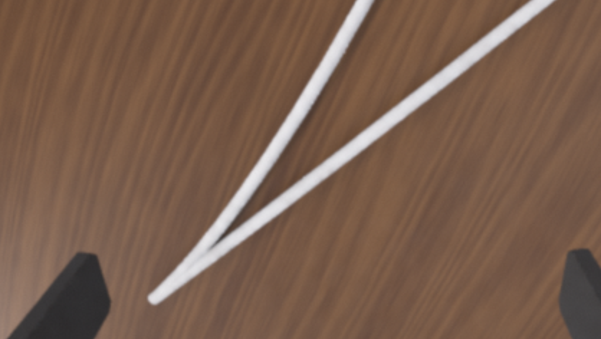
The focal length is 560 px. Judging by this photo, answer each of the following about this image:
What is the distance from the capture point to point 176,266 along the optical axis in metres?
0.268

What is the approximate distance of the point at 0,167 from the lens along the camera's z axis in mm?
267

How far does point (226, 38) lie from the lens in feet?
0.756

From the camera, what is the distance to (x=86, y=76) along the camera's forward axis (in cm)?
24.5

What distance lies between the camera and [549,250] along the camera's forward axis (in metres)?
0.239

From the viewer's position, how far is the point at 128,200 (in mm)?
261

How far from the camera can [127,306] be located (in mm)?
281

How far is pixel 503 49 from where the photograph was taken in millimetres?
215
